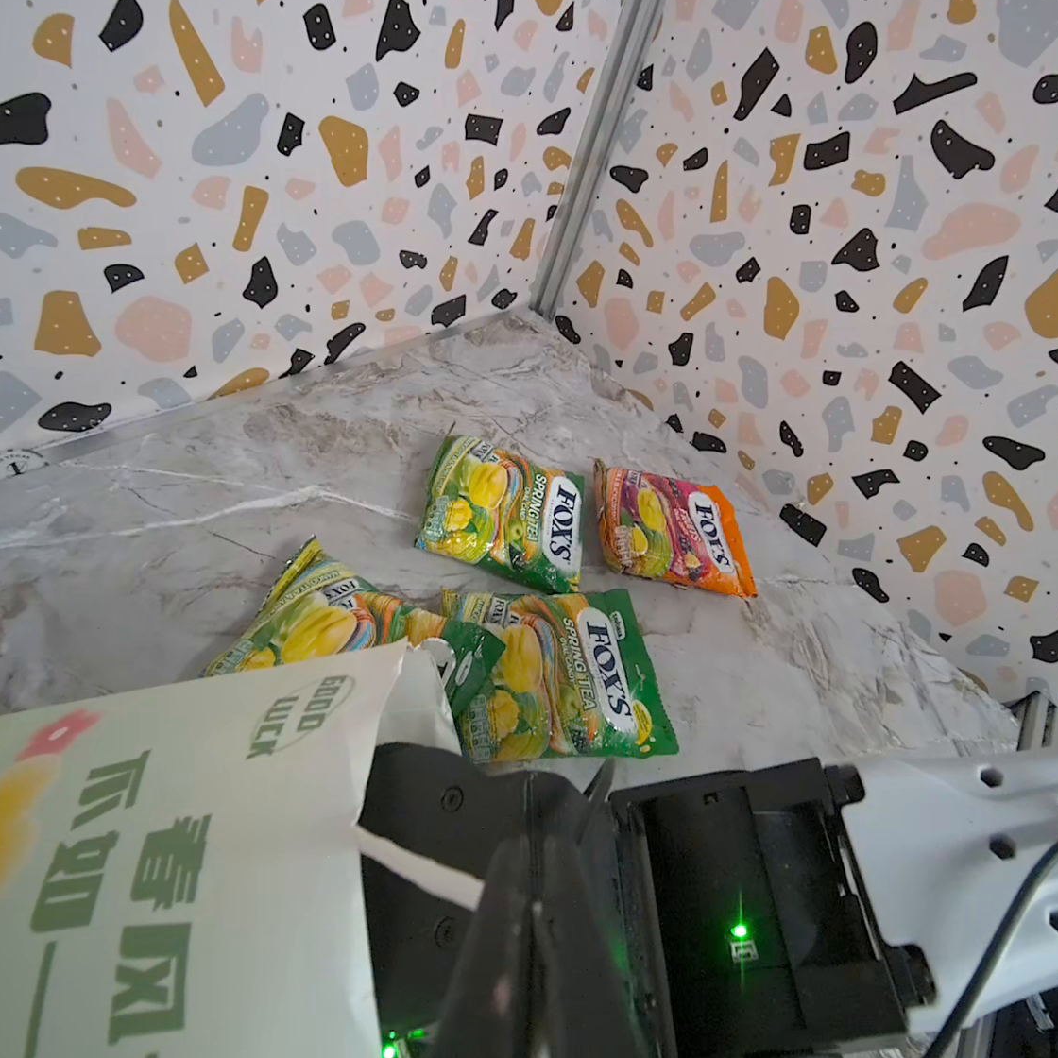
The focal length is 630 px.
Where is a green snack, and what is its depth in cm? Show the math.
Location: (503, 506)
Edge pixels: (430, 485), (580, 540)
Size in the image = √((580 − 430)² + (540 − 485)²) = 160 px
Real size ≈ 13.9 cm
Distance = focal length × real size / size in the image = 630 × 13.9 / 160 = 54.7 cm
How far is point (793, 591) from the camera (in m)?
0.656
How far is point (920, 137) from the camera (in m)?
0.587
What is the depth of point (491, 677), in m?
0.444
